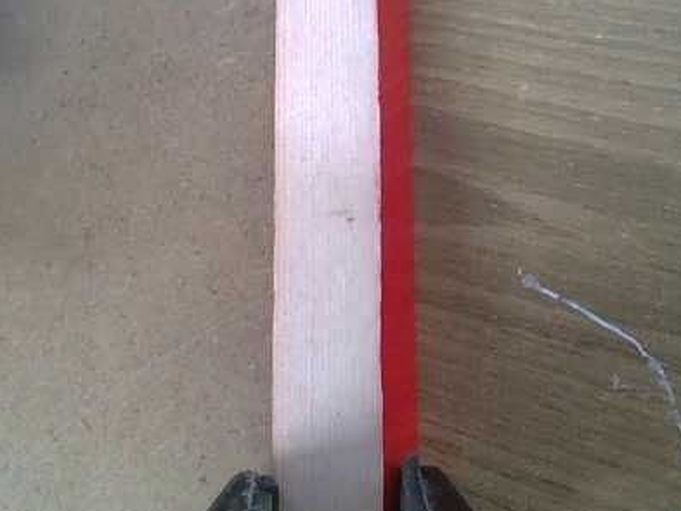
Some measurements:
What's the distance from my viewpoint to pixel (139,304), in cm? That's 11.4 cm.
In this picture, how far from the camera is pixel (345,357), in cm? Approximately 8.7 cm.
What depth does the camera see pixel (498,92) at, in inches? I'd estimate 4.3 in.
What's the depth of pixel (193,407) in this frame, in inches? It's 4.2 in away.
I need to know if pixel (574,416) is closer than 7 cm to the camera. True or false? false
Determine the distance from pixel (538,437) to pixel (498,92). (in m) ~0.053 m
